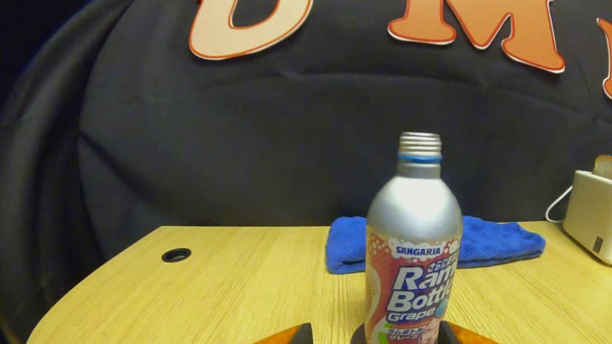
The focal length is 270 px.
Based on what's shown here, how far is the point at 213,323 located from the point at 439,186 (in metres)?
0.24

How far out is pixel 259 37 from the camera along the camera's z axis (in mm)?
394

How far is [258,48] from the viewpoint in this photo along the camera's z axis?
0.40m

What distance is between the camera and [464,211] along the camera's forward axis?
41.6 cm

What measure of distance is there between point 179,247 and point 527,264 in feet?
1.75

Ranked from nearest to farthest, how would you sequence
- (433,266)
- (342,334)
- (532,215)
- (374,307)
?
1. (433,266)
2. (374,307)
3. (342,334)
4. (532,215)

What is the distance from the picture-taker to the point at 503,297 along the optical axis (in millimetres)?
186

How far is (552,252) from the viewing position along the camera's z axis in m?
0.26

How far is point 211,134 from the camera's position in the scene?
439mm

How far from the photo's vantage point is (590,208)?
253 mm

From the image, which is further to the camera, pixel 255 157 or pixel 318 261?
pixel 255 157

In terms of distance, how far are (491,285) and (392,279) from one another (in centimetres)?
19.7

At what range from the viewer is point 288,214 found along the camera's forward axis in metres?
0.46

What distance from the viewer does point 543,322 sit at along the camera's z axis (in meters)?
0.13

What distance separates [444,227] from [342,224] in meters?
0.27

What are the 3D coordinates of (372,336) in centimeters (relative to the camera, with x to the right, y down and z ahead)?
(3.8, 12.3, 13.8)

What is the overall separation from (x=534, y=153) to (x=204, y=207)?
2.107ft

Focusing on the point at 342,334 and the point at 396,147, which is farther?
the point at 396,147

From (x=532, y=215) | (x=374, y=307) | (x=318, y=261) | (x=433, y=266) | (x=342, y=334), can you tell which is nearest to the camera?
(x=433, y=266)

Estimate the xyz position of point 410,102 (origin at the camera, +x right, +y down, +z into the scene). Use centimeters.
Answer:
(15.5, -13.0, 38.2)

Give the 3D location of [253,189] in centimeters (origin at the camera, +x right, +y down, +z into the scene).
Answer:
(-9.3, 3.1, 45.7)

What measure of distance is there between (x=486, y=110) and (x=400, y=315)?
40.6 centimetres

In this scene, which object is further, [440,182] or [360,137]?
[360,137]
